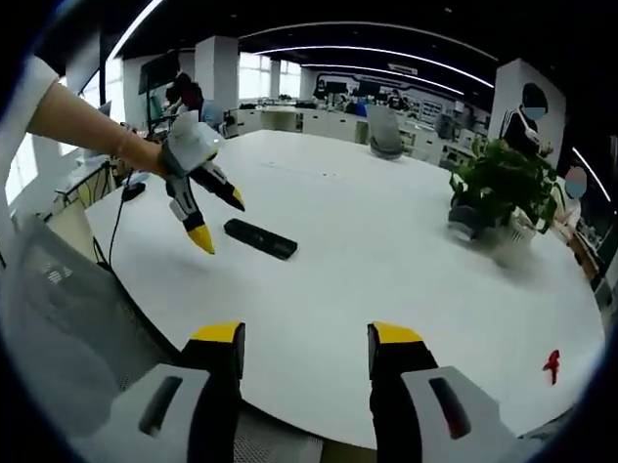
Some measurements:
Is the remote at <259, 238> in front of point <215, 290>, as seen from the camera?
no
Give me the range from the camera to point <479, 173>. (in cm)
approximately 39.6 centimetres
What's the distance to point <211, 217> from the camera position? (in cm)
approximately 42.4 centimetres
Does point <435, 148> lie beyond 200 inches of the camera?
no
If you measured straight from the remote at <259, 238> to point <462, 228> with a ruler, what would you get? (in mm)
approximately 467 millimetres
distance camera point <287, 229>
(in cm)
approximately 40.6 centimetres
